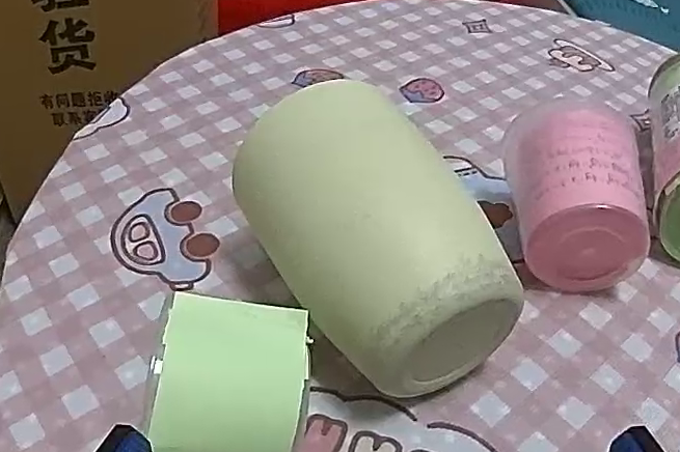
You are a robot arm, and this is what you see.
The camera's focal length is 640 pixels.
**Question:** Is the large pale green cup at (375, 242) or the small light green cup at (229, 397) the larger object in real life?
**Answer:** the large pale green cup

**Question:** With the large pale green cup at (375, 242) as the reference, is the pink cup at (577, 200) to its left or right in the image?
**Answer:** right

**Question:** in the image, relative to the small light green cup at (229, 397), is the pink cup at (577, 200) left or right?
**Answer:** right

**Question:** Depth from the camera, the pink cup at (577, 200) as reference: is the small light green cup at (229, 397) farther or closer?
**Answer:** closer

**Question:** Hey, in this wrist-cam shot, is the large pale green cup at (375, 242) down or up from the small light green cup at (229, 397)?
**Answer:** up

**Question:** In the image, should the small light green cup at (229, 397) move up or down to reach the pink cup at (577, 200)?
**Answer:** up

